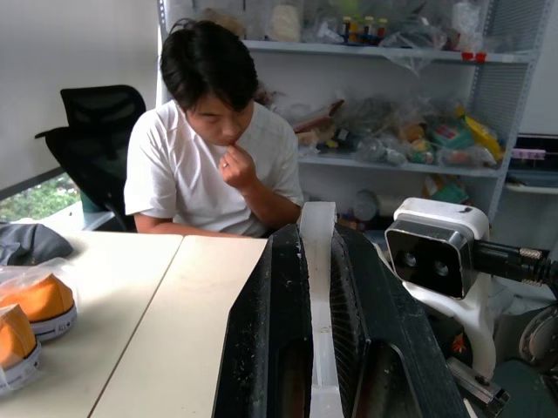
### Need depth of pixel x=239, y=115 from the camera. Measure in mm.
772 mm

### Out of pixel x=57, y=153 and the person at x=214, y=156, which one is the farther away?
Pixel x=57, y=153

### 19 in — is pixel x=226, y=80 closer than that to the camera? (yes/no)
No

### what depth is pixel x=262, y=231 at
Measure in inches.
39.1 in

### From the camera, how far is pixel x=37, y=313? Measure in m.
0.386 m

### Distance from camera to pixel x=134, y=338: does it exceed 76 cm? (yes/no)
No

